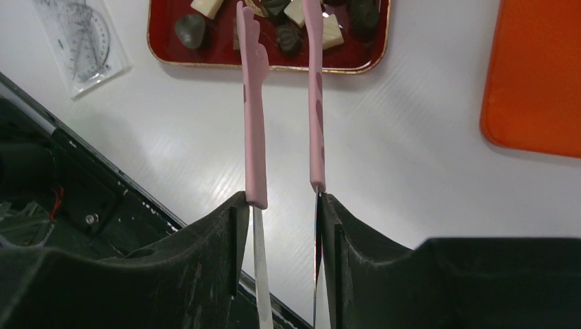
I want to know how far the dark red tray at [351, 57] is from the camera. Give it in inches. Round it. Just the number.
11
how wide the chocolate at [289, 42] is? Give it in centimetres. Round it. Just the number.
2
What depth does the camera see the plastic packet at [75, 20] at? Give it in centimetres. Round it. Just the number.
33
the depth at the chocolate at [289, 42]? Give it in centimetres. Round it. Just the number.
29
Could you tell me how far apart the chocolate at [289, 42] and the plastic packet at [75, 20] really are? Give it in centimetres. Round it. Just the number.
25
